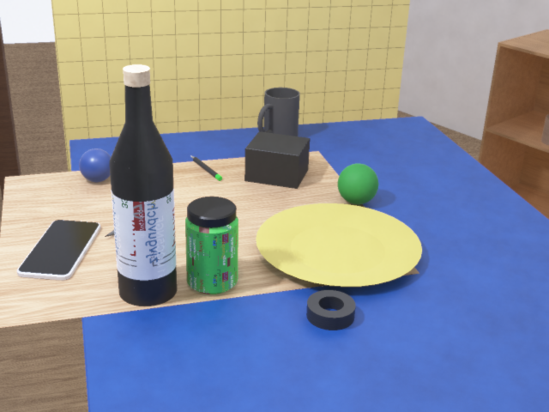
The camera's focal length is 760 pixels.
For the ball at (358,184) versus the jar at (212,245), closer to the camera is the jar.
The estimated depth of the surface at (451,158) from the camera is 5 feet.
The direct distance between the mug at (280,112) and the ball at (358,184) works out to 1 foot.
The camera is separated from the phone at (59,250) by 4 feet.
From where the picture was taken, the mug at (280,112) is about 5 feet away.
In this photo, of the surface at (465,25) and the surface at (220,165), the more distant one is the surface at (465,25).
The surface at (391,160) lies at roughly 5 feet from the camera.
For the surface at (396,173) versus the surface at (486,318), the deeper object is the surface at (396,173).
